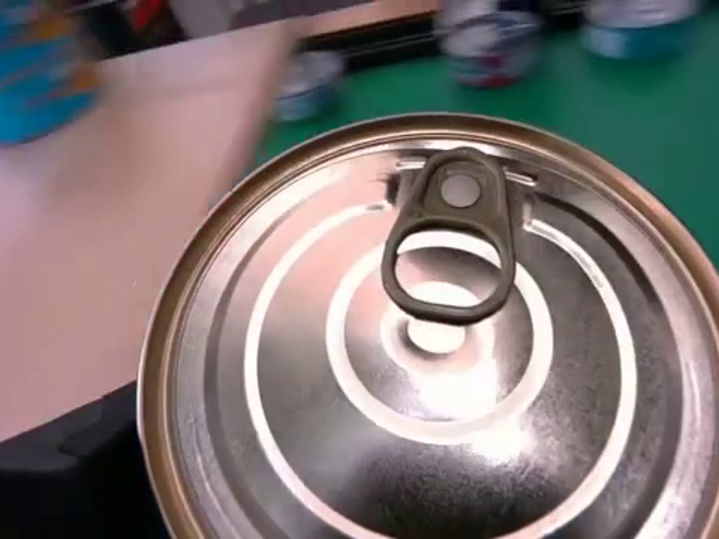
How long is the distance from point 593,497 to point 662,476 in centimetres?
1.0

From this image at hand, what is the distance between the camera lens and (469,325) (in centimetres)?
8.4

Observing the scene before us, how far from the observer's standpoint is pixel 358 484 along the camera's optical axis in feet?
0.25

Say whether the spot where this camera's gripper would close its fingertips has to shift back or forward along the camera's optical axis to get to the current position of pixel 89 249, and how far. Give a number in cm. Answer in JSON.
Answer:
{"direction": "forward", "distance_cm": 9.2}

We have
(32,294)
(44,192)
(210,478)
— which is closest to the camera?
(210,478)

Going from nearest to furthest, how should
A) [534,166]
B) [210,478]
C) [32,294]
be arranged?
[210,478], [534,166], [32,294]

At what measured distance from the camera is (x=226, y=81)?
267 millimetres

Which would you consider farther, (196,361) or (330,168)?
(330,168)

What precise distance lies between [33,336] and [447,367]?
16.1 cm

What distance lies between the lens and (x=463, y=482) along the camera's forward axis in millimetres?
74

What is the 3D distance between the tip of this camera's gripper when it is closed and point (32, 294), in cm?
16.4

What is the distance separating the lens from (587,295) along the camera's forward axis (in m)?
0.08

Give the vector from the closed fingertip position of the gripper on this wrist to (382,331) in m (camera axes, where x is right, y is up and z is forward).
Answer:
(-0.011, 0.009, -0.022)

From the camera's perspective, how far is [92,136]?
0.870 feet

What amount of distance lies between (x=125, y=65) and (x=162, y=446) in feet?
1.03

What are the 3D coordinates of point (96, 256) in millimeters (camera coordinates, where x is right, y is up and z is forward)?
(-104, 5, 196)

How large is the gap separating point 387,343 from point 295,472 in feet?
0.09

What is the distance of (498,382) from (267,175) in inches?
2.48

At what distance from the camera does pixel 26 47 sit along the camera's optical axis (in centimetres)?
25.0

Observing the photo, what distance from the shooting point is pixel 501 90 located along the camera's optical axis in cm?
44.5

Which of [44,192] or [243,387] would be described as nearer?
[243,387]

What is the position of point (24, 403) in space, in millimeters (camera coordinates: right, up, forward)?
(-106, -43, 157)

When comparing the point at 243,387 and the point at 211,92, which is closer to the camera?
the point at 243,387

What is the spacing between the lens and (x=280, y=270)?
0.10 metres

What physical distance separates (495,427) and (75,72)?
29.8 centimetres

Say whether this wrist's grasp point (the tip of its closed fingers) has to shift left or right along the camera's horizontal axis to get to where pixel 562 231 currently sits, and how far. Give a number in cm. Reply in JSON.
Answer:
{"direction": "right", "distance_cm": 2.4}

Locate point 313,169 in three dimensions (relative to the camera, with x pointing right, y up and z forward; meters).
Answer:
(-0.010, 0.022, 0.107)
